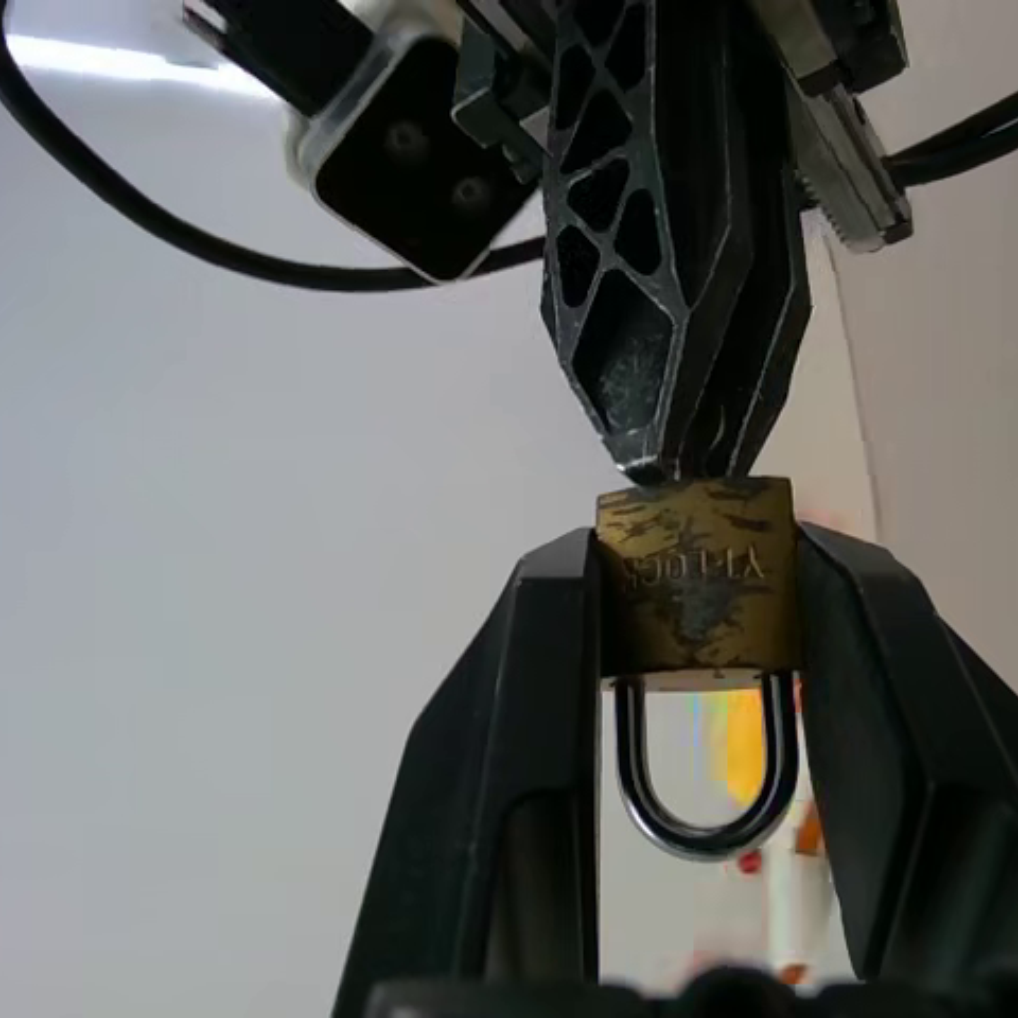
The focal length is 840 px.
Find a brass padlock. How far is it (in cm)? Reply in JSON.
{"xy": [694, 592], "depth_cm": 9.1}
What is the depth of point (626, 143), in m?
0.101
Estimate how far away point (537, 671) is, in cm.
6.9
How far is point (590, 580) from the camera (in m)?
0.085
